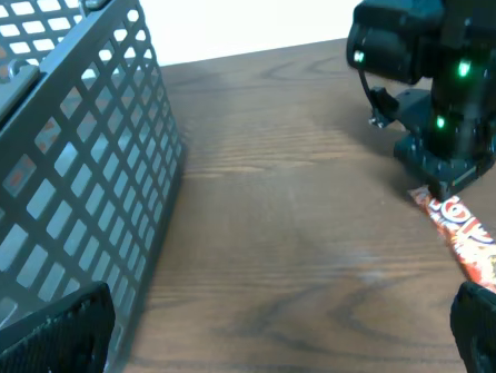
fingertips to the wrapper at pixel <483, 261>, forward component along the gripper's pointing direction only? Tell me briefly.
Close to 22.2 cm.

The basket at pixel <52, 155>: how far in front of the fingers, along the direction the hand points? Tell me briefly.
Looks like 15.0 cm.

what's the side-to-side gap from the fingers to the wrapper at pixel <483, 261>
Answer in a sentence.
I'd say 21.0 cm to the right.

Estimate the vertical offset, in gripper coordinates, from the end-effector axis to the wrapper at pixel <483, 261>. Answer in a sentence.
Move the gripper 17.3 cm down.

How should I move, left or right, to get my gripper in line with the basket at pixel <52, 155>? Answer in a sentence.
The answer is left.

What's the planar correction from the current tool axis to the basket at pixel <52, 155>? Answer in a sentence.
Move 15.2 cm to the left and 2.3 cm down.

